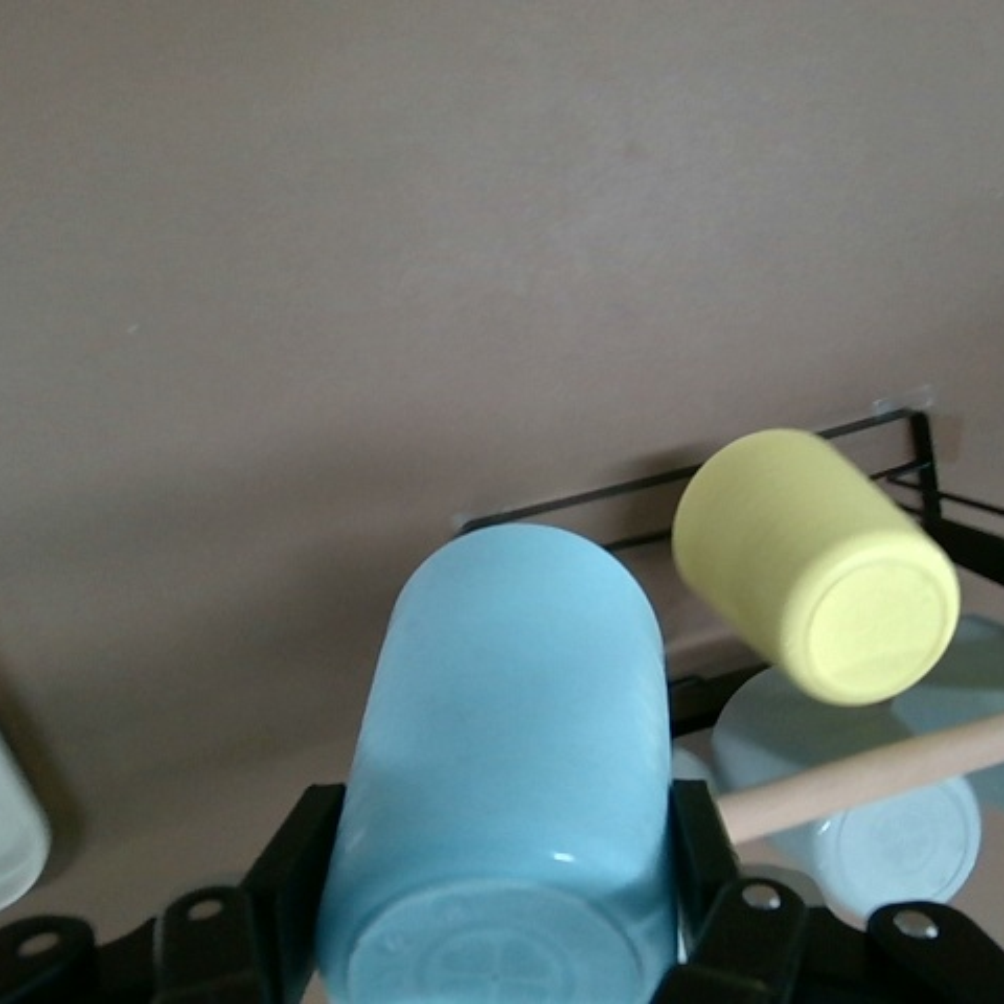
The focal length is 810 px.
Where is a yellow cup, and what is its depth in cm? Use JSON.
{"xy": [835, 586], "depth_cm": 22.6}
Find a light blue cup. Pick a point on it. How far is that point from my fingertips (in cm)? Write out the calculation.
Where the fingertips would meet: pixel (509, 817), depth: about 16.4 cm
Light blue cup: pixel (500, 873), depth: about 11.4 cm
Ahead = object depth - fingertip depth = 11.4 - 16.4 = -5.0 cm
Right of the fingertips: about 0.2 cm
Down from the fingertips: about -1.1 cm
Straight-line distance = sqrt(ahead^2 + right^2 + down^2) = sqrt((-5.0)^2 + 0.2^2 + (-1.1)^2) = 5.1 cm
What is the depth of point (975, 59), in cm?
36.7
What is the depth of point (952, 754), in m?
0.23
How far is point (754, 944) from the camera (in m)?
0.10
